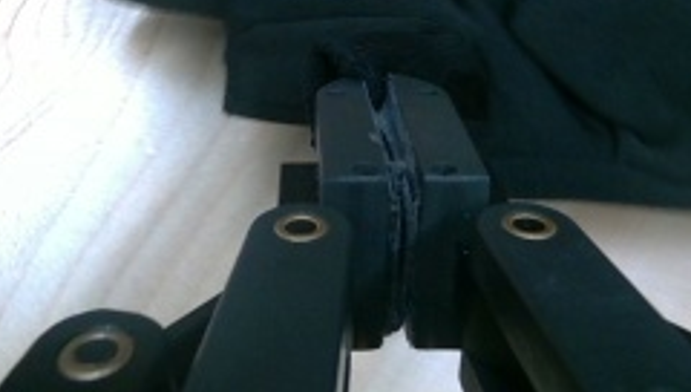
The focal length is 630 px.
camera range to the point at (113, 289) ... 6in.
est. distance the point at (269, 335) to the point at (456, 47) ... 4in.
the point at (64, 191) camera range ... 6in.
distance camera to the point at (145, 87) ... 7in.
the point at (269, 335) vs the point at (381, 246) closest ... The point at (269, 335).
